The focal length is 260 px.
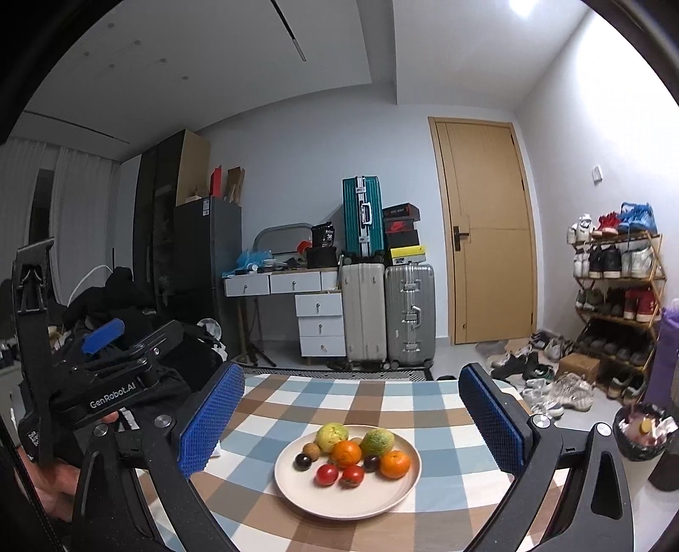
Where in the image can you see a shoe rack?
(615, 297)

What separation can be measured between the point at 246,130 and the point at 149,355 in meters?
3.133

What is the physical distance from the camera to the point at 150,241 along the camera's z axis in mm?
2146

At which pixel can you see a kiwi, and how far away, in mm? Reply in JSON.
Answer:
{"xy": [312, 450], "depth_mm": 328}

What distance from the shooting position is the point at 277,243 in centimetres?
238.3

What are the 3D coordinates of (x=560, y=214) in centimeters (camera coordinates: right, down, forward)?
(180.9, -68.8, 164.4)

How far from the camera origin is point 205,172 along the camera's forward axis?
8.077 ft

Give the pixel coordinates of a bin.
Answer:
(643, 433)

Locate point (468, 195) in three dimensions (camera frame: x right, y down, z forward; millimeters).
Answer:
(1087, -919, 2129)

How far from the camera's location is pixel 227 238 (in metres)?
2.196

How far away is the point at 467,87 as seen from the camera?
1701 mm

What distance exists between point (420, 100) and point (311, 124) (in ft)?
3.799

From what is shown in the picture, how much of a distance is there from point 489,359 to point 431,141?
2.036 m

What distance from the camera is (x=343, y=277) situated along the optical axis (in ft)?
6.074

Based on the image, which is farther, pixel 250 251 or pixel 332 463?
pixel 250 251

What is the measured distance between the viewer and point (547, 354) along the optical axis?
1508 mm

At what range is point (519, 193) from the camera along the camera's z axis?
6.702 feet

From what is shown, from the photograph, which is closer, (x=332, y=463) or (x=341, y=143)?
(x=332, y=463)

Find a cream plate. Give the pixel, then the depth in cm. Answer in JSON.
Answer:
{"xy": [297, 497], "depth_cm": 24.6}

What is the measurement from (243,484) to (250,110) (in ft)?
11.079
